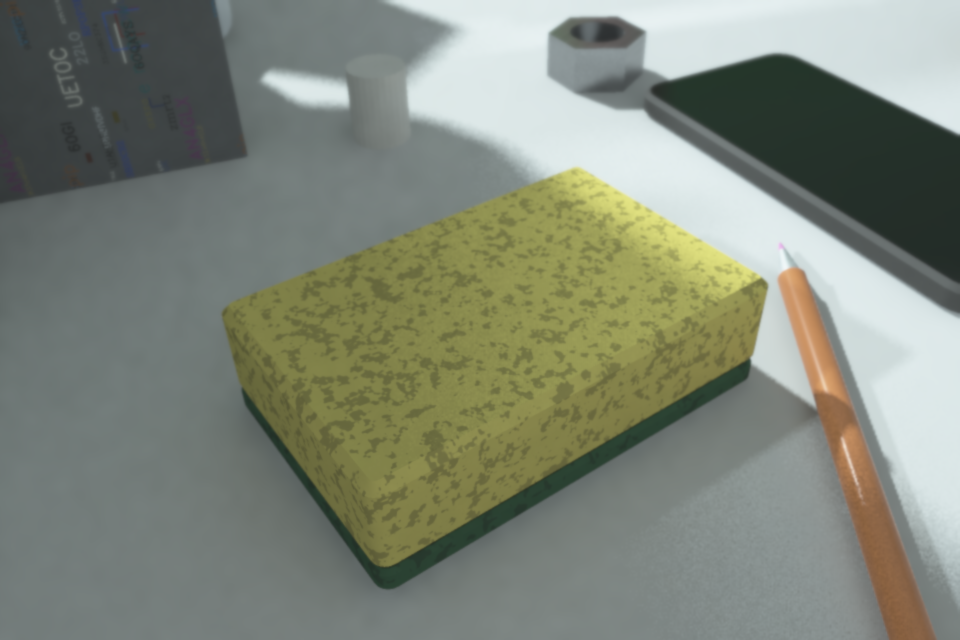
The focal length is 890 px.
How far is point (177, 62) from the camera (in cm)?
27.3
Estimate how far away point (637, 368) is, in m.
0.177
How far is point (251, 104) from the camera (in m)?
0.332
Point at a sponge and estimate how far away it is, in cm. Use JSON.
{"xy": [488, 362], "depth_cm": 17.3}
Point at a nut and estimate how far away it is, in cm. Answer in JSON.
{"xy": [595, 58], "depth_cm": 32.4}
